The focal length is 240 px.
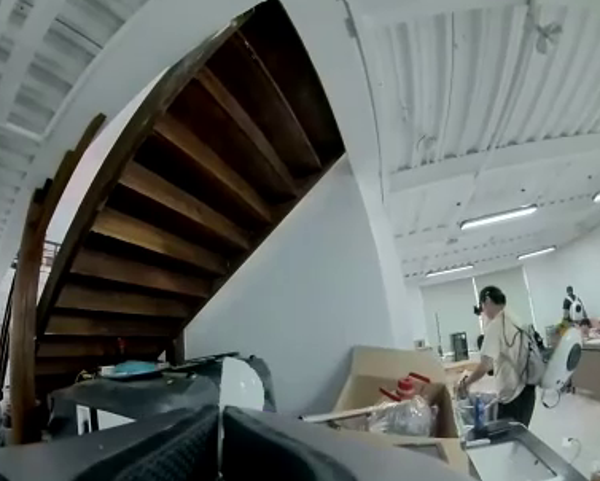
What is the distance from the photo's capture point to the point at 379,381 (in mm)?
1259

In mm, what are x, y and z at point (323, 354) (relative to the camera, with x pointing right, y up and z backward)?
(195, -769, -1576)

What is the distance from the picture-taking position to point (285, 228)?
6.308 ft

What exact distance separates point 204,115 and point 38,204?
1310 millimetres

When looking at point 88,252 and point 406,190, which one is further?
point 406,190

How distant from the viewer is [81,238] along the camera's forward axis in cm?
81.1

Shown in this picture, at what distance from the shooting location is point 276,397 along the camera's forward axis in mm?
1529

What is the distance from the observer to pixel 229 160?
1.368 m

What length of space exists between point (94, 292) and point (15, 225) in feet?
5.481

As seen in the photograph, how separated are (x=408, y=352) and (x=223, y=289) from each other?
4.752 ft

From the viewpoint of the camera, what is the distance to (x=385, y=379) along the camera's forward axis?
1264mm

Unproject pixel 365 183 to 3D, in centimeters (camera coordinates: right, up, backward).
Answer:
(55.7, 48.0, -213.5)

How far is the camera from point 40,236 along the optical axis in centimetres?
95.5

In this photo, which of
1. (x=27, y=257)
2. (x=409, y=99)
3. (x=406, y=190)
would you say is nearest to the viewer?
(x=27, y=257)

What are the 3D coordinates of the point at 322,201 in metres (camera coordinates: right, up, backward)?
(0.174, 0.300, -1.932)

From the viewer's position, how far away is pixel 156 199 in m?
1.042

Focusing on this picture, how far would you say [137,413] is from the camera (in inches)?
18.27

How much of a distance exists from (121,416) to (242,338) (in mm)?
1329

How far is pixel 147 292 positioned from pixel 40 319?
0.774m

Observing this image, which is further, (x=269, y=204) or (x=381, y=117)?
(x=269, y=204)

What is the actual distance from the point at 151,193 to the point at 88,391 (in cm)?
92.1

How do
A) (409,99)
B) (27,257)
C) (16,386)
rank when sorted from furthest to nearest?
(409,99)
(27,257)
(16,386)

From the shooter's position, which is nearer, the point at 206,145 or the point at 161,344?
the point at 206,145
